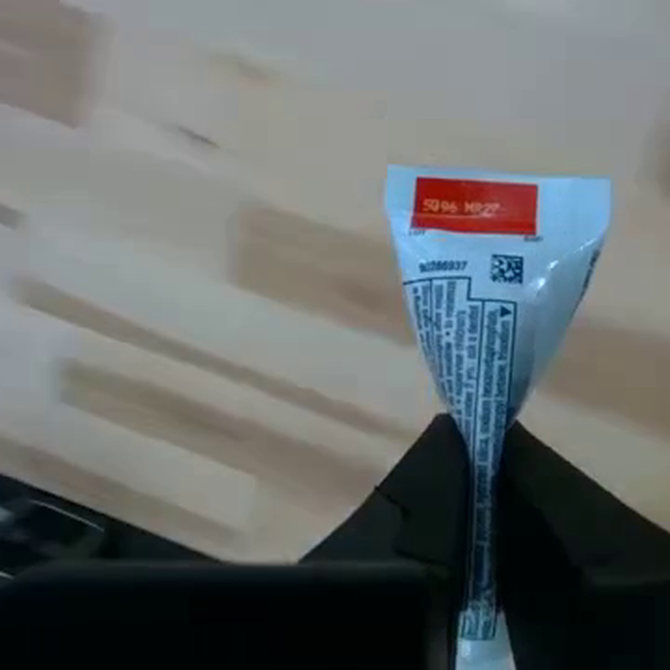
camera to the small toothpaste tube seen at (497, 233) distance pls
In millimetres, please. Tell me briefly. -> The small toothpaste tube seen at (497, 233) has a depth from the camera of 90 mm.
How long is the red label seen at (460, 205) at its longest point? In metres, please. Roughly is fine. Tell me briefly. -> At full length, the red label seen at (460, 205) measures close to 0.02 m.
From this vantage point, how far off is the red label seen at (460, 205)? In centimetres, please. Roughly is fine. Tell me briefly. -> The red label seen at (460, 205) has a depth from the camera of 9 cm.
